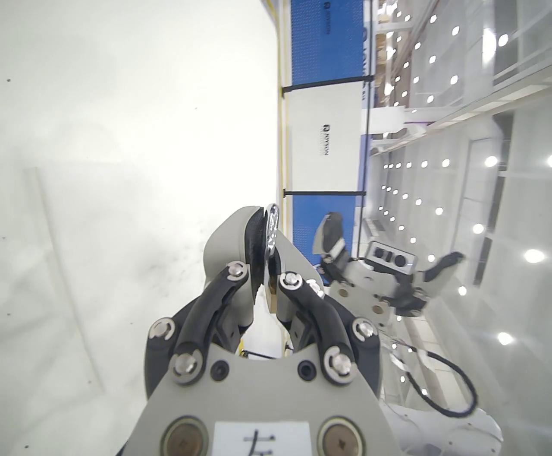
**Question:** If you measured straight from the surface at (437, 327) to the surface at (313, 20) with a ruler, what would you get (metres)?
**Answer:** 10.22 m

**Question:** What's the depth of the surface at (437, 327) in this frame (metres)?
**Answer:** 7.62 m

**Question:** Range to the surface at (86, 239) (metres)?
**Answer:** 0.15 m

